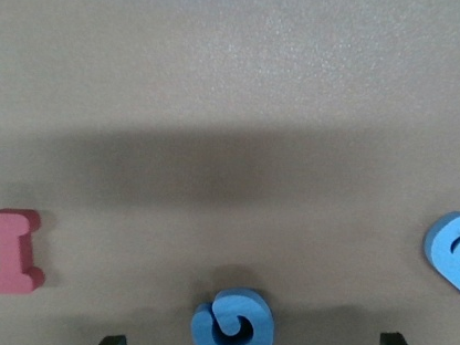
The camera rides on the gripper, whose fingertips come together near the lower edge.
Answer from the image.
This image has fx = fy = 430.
how far left-right is the pink letter relative to the hand left by 90mm
